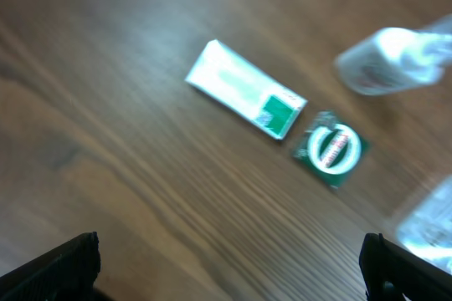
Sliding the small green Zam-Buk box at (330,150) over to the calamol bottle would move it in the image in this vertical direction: up.
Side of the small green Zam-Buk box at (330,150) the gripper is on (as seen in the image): left
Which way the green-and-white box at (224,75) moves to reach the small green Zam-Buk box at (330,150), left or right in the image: right.
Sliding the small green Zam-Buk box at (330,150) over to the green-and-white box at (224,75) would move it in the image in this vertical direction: up.
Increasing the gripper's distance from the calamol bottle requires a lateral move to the left.
